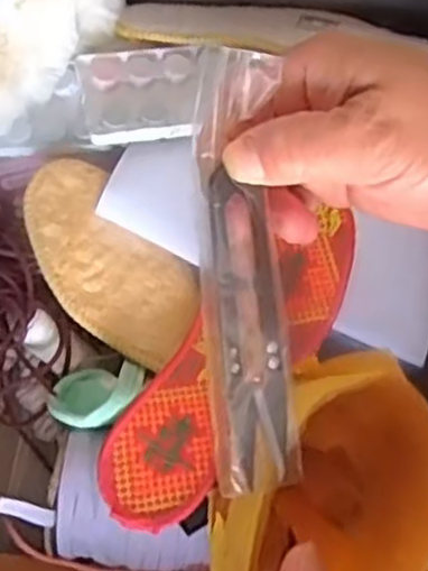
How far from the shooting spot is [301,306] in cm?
47.0

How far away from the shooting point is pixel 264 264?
0.874 ft

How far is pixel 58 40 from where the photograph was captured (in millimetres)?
484

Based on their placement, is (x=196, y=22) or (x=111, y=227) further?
(x=196, y=22)

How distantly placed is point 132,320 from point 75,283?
0.132 ft

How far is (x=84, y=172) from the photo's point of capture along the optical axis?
48.6cm

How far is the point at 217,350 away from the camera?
263 millimetres

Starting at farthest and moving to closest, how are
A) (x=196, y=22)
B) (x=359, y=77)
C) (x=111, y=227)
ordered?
(x=196, y=22), (x=111, y=227), (x=359, y=77)

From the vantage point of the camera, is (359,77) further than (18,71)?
No

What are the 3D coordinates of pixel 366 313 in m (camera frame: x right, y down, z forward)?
(0.088, 0.014, 0.465)

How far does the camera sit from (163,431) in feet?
1.408

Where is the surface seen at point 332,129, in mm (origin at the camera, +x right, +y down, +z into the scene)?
(36, -48, 236)

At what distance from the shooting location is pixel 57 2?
1.556ft

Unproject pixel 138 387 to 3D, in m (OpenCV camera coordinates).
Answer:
(-0.043, 0.055, 0.453)

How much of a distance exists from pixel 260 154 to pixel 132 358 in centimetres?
23.6

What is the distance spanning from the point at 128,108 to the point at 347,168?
26.9 cm

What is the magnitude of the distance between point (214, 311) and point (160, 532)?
187mm

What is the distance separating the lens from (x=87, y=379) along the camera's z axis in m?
0.463

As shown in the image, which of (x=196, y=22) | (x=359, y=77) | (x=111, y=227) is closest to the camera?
(x=359, y=77)

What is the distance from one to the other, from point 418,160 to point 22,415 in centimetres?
32.4

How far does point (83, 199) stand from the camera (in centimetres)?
47.9

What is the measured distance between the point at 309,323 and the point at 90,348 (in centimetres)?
13.2
